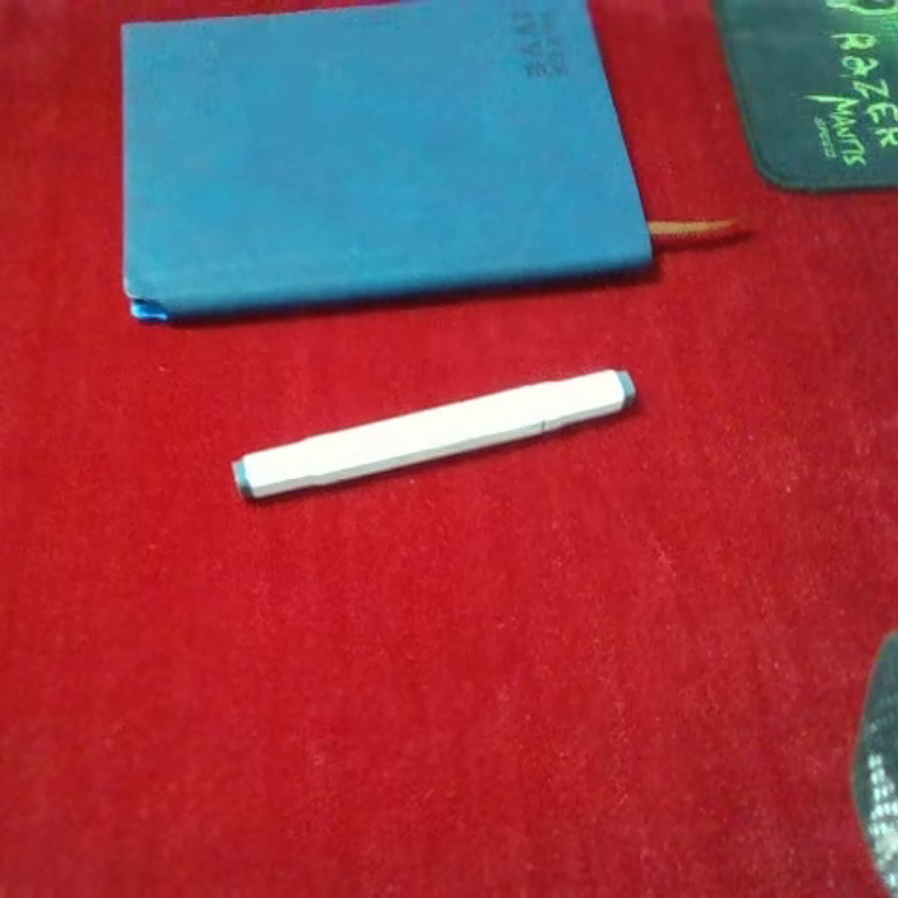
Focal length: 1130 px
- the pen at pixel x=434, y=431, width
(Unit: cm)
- I'd say 1.9 cm.
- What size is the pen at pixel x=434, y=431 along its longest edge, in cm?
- My estimate is 15.1 cm.
